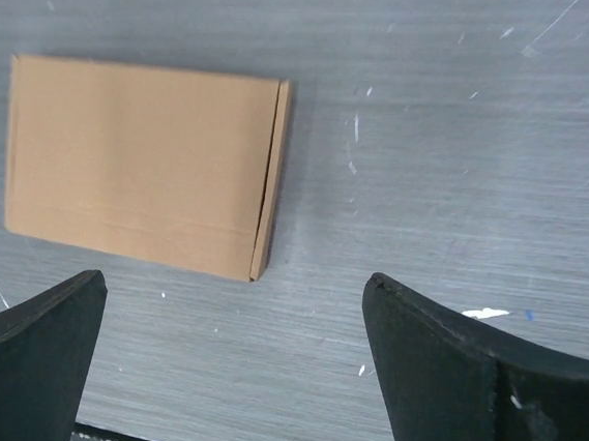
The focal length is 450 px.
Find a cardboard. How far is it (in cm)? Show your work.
Location: (145, 146)
Endpoints: (132, 257), (152, 67)
Apparent span = √((152 - 132)² + (257 - 67)²) = 191 px
Actual span ≈ 13.1 cm
Depth = focal length × actual span / apparent span = 450 × 13.1 / 191 = 30.9 cm
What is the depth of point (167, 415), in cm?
36.7
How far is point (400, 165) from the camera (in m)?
0.298
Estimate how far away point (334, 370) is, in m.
0.327
